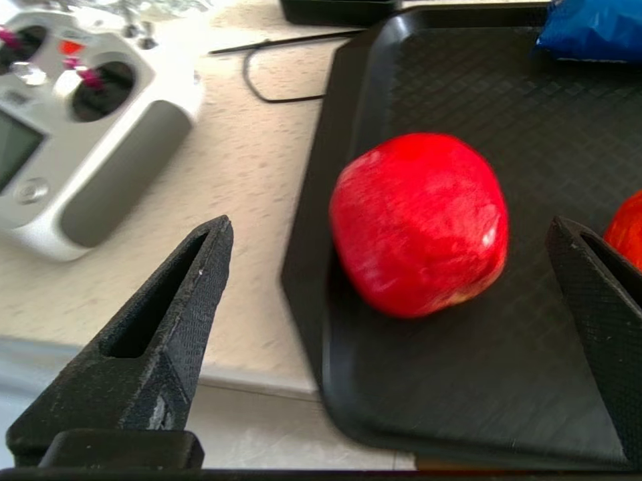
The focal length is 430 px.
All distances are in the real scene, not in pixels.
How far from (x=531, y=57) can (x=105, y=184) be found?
297 millimetres

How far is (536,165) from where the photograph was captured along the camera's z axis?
0.25 m

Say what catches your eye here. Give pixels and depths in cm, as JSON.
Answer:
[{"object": "white remote controller", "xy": [41, 120], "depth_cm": 29.5}, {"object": "blue packet", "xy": [638, 30], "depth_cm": 24.5}, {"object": "glossy red apple", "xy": [418, 222], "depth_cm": 17.6}, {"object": "black tray", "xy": [461, 415], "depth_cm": 20.5}]

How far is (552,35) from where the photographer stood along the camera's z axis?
0.879ft

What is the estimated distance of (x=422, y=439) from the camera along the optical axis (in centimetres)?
20.2

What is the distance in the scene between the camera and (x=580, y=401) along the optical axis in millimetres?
197

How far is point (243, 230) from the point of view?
0.29 m

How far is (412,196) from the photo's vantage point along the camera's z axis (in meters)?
0.18

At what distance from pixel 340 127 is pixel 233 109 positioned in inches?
4.59

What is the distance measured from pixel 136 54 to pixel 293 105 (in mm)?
109

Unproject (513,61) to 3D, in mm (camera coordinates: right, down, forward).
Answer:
(134, -125, 292)

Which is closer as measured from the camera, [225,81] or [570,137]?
[570,137]

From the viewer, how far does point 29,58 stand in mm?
326

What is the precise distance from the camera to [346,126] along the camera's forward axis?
0.875 ft

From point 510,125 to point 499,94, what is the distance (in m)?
0.03

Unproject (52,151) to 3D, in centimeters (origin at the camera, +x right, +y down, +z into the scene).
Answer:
(-16.4, -5.5, 28.2)

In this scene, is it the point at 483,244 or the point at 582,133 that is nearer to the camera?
the point at 483,244

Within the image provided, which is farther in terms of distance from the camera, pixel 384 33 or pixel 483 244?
pixel 384 33
